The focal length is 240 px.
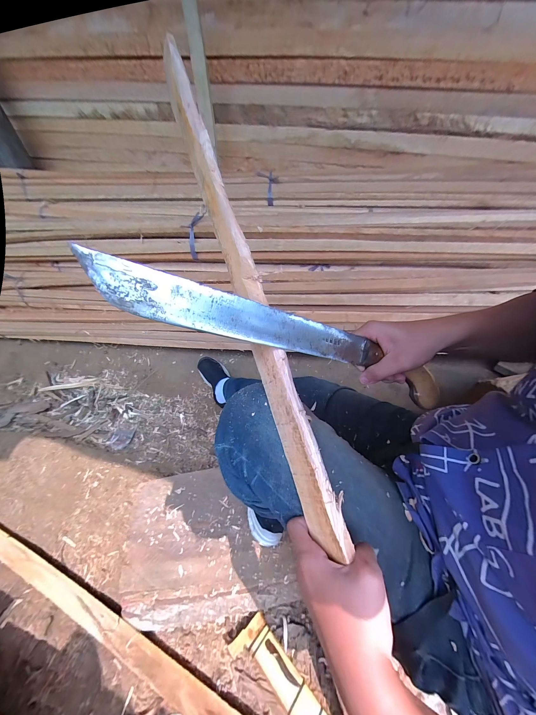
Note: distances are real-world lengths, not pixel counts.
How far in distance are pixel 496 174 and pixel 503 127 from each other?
0.677 ft

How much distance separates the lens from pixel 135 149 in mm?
1110

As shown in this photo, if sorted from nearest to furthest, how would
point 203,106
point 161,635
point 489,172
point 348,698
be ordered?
point 348,698, point 161,635, point 489,172, point 203,106

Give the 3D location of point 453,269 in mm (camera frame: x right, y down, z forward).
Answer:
(608, -289, 784)

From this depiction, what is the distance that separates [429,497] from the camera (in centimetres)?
30.8

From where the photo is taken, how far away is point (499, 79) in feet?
2.546

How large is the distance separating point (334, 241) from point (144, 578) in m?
1.070

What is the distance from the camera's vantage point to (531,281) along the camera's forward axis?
70.2 centimetres

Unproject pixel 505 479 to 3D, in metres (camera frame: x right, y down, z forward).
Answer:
(0.219, 0.112, 0.220)

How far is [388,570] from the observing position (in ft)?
0.897

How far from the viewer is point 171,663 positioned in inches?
20.74

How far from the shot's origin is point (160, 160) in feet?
3.625

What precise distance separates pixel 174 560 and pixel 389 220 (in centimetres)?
113.9

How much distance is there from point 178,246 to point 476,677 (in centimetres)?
108.6

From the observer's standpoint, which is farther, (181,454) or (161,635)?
(181,454)

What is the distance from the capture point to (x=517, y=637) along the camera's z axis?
20.4cm

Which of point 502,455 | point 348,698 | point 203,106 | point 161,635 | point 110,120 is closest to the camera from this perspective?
point 348,698

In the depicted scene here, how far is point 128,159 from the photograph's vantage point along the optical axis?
3.788 ft

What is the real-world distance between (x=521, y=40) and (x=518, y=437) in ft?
4.153

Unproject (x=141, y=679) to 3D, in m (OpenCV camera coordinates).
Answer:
(-0.288, 0.729, 0.542)

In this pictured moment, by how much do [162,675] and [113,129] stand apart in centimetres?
184.0

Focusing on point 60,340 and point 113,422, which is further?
point 60,340

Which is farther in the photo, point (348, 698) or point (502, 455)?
point (502, 455)
